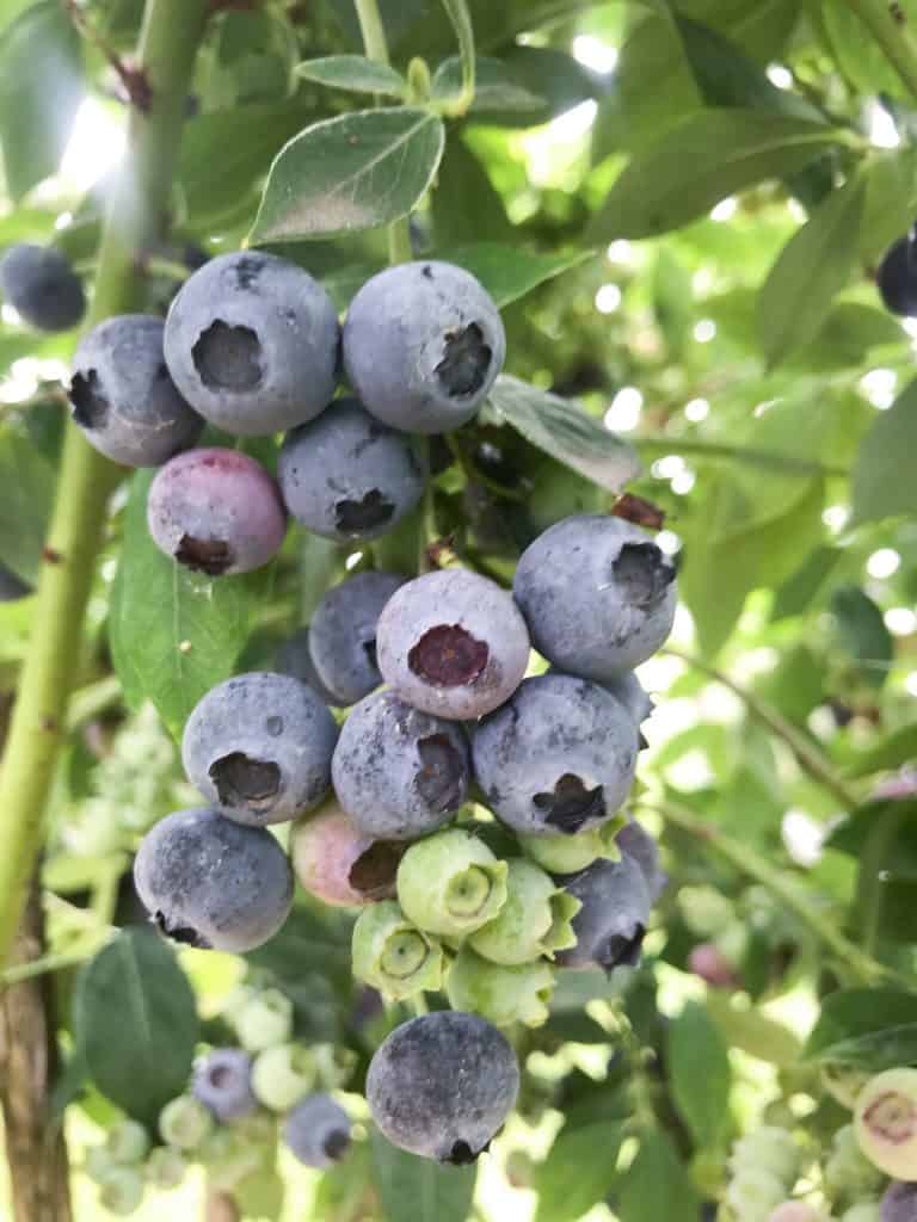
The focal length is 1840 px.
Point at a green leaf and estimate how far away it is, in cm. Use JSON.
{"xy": [172, 621], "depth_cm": 20.7}
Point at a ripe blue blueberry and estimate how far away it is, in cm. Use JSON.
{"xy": [253, 344], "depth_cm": 17.7}
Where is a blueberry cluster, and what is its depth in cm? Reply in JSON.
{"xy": [407, 668], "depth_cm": 17.0}
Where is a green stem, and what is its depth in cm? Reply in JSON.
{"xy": [777, 889], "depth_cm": 27.9}
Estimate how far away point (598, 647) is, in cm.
17.4
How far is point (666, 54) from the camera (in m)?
0.264
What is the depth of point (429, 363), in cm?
17.5
